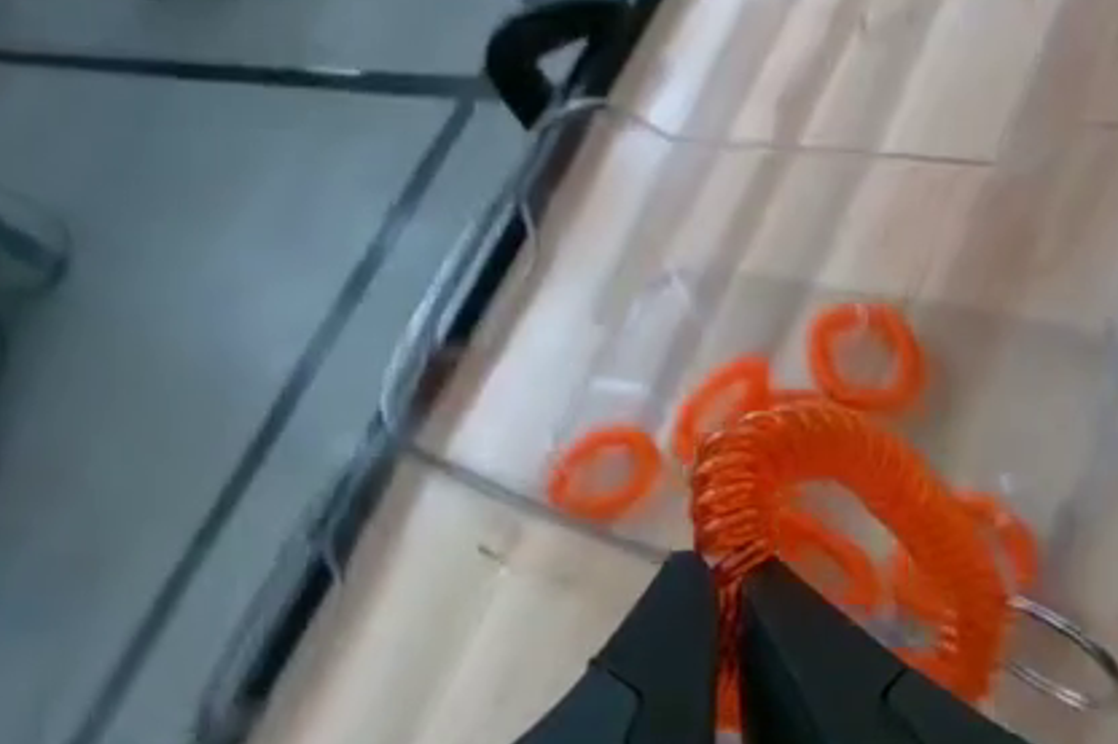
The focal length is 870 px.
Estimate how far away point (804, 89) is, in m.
0.50
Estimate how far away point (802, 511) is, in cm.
37.0
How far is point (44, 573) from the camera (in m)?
2.13
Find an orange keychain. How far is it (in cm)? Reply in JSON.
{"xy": [600, 506], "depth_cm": 41.5}
